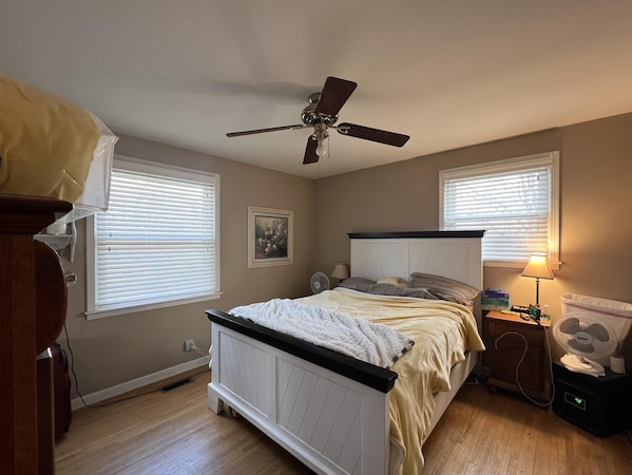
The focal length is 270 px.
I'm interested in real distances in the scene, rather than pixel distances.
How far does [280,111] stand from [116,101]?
1200 millimetres

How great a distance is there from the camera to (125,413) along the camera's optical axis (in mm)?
2236

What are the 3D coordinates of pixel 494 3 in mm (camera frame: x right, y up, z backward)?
(794, 1040, -1251)

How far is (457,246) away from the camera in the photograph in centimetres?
300

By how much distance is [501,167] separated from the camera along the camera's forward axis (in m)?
2.86

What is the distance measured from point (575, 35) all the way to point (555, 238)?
178 cm

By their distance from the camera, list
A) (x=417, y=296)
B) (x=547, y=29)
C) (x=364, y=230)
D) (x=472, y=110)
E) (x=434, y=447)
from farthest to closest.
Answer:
1. (x=364, y=230)
2. (x=417, y=296)
3. (x=472, y=110)
4. (x=434, y=447)
5. (x=547, y=29)

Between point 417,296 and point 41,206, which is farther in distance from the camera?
point 417,296

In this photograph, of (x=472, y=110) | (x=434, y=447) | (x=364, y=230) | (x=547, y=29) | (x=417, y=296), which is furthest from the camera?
(x=364, y=230)

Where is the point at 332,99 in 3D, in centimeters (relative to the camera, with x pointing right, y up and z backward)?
(9, 77, -155)

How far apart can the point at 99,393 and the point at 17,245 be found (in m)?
2.86

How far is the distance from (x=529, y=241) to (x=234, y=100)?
297 cm

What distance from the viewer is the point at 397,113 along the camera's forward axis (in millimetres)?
2257

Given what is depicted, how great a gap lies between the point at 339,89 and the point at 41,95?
1.26 metres

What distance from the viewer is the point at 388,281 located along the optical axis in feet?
10.8

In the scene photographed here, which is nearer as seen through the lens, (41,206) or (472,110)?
(41,206)

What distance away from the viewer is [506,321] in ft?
8.23

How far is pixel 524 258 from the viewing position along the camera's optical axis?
2.74 metres

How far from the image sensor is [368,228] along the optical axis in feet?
12.8

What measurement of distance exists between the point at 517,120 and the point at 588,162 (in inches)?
28.7

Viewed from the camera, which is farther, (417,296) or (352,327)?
(417,296)

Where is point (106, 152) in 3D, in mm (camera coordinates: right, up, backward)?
(-478, 193, -621)

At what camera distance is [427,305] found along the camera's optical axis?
8.35 feet
